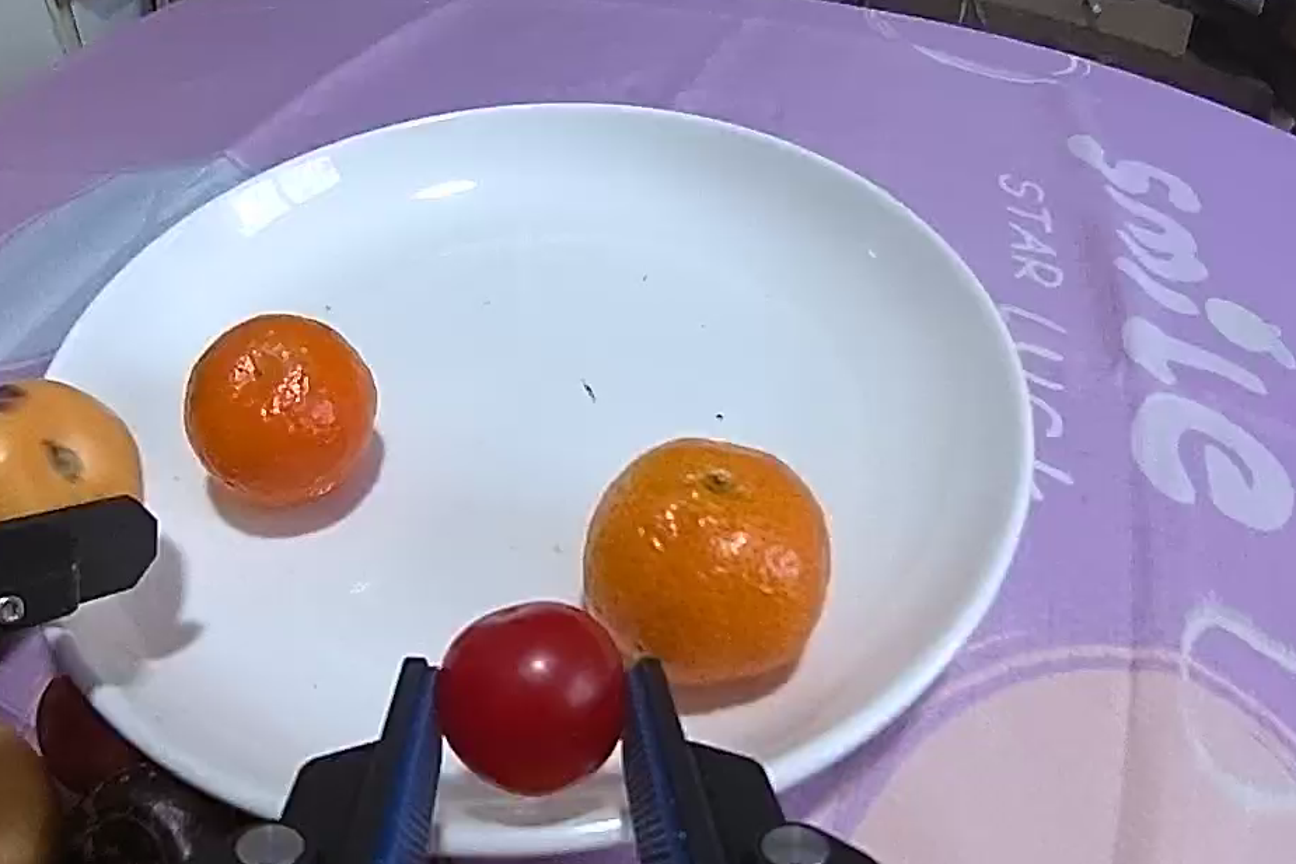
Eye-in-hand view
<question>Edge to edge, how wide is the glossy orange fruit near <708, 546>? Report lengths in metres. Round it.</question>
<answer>It's about 0.05 meters across.</answer>
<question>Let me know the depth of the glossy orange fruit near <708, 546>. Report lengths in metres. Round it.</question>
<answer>Depth: 0.15 meters.</answer>
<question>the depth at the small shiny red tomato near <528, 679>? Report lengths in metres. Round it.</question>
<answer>Close to 0.11 meters.</answer>
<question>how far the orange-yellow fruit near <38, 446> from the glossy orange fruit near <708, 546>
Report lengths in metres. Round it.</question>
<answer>About 0.13 meters, straight-line.</answer>
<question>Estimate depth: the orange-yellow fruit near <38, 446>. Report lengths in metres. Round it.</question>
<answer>It's 0.14 meters away.</answer>
